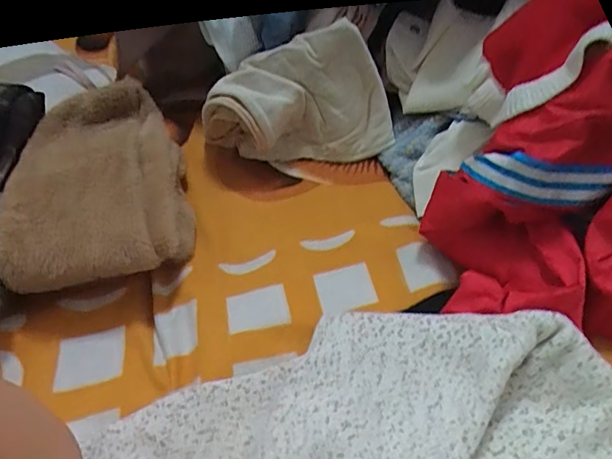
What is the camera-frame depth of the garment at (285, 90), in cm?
66.7
